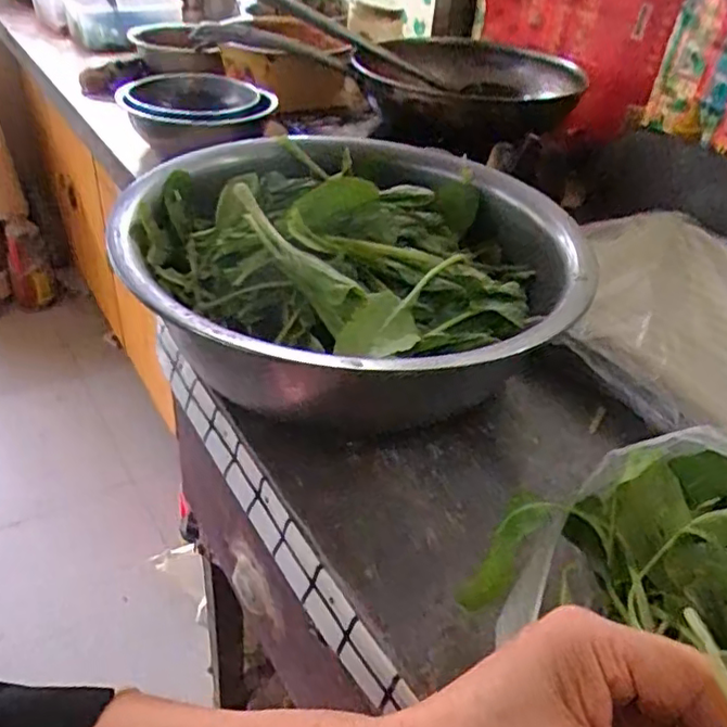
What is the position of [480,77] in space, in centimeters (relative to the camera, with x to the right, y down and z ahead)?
(18.8, -46.1, 106.7)

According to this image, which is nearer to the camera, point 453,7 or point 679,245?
point 679,245

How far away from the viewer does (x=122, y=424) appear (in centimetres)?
172.4

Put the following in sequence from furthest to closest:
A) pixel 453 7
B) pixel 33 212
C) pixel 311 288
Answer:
pixel 33 212, pixel 453 7, pixel 311 288

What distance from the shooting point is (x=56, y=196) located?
77.15 inches

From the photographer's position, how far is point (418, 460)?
49.9 cm

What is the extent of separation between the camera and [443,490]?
478mm

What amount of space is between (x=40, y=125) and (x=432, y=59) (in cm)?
115.3

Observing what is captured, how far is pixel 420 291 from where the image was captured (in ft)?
1.637

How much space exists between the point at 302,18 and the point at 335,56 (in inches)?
5.58

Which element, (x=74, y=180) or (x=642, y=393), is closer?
(x=642, y=393)

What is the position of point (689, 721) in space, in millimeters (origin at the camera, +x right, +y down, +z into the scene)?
(111, 122, 226)

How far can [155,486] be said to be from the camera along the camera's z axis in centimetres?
162.7

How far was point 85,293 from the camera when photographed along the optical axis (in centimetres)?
233.3

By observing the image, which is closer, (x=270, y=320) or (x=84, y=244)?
(x=270, y=320)

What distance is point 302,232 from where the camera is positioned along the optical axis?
509 mm

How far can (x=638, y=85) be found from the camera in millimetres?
956

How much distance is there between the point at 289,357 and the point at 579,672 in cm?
23.6

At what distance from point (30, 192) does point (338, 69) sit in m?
1.379

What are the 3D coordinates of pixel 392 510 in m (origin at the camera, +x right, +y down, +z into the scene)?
(0.020, 0.101, 0.455)

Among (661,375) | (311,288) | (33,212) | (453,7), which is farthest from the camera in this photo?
(33,212)

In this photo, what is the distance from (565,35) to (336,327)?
876mm

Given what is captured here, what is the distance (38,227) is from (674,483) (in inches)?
85.78
